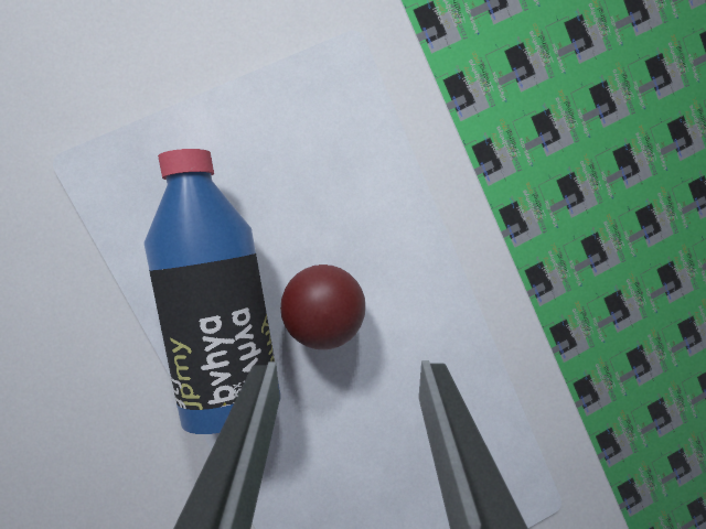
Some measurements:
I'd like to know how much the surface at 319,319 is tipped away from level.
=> ~9°
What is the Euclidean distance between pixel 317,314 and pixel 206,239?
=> ~0.076m
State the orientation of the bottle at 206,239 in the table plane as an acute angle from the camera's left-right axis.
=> ~81°
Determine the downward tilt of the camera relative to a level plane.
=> ~81°
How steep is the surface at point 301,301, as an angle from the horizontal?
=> ~37°
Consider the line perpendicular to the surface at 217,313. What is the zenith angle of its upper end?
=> ~16°
